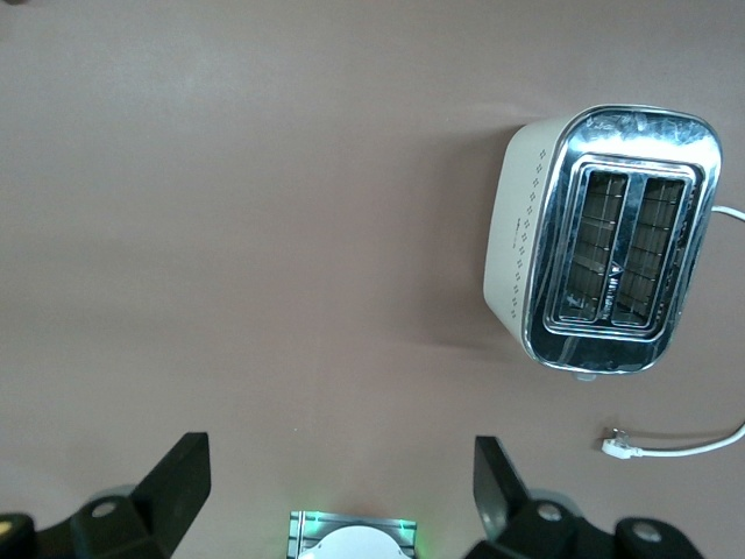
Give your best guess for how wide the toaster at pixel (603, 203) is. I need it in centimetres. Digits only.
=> 22
